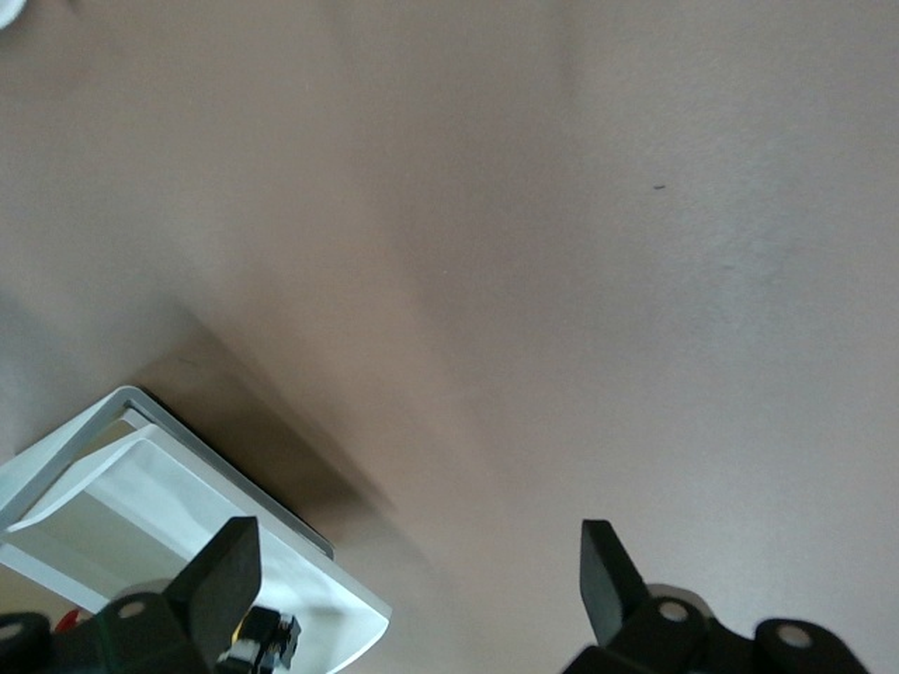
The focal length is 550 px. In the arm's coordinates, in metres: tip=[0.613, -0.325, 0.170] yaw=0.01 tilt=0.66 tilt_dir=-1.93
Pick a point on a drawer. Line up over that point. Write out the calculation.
Drawer: at (127, 492)
Spot straight below the gripper: (519, 255)
Offset right in the picture ≈ -0.326 m
Offset up in the picture ≈ -0.249 m
Picture right, in the arm's axes = (cos(yaw), sin(yaw)) = (cos(0.01), sin(0.01)) = (1.000, 0.010)
Picture up, in the arm's axes = (-sin(yaw), cos(yaw)) = (-0.010, 1.000)
Move = offset right * picture right + offset up * picture up = -0.326 * (1.000, 0.010) + (-0.249) * (-0.010, 1.000) = (-0.324, -0.252) m
Target = tip + move = (0.613, -0.325) + (-0.324, -0.252) = (0.289, -0.577) m
Length of the move = sqrt((-0.324)^2 + (-0.252)^2) = 0.410 m
Already lined up (within 0.02 m)? 0.410 >= 0.02, so no
